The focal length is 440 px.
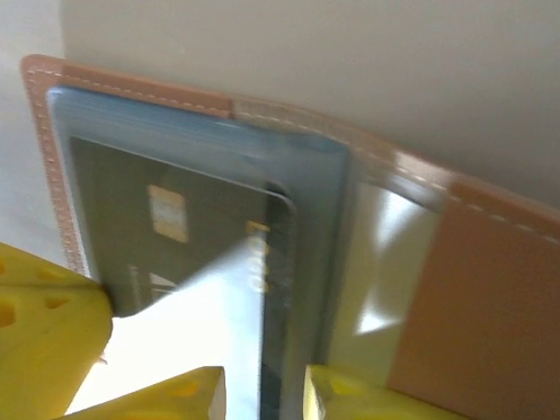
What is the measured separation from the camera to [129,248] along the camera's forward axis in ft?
0.331

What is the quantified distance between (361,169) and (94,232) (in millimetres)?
71

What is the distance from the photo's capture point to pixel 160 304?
104mm

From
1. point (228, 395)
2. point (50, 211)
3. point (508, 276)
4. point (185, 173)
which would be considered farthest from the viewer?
point (50, 211)

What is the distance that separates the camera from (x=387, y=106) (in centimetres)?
7.2

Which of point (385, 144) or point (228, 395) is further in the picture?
point (228, 395)

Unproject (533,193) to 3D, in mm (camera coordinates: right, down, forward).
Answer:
(37, -2, 66)

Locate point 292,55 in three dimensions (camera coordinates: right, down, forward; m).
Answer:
(0.002, -0.026, 0.076)

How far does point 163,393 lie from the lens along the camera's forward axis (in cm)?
7.5

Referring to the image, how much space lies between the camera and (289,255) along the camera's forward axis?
77 millimetres

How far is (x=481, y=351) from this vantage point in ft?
0.222

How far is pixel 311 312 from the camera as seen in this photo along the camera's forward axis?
0.268ft

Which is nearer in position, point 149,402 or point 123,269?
point 149,402

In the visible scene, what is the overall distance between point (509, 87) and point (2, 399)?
4.06 inches

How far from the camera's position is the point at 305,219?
0.242 feet

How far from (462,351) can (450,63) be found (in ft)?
0.142

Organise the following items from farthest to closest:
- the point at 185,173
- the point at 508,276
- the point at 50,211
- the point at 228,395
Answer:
the point at 50,211 → the point at 228,395 → the point at 185,173 → the point at 508,276

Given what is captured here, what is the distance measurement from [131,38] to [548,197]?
0.082 metres

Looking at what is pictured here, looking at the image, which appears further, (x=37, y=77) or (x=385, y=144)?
(x=37, y=77)

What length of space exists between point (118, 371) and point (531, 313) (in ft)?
0.380

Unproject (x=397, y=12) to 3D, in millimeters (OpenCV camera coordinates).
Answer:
(17, -28, 66)

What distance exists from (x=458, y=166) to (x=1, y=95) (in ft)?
0.409

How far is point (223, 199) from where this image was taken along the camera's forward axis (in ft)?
0.262
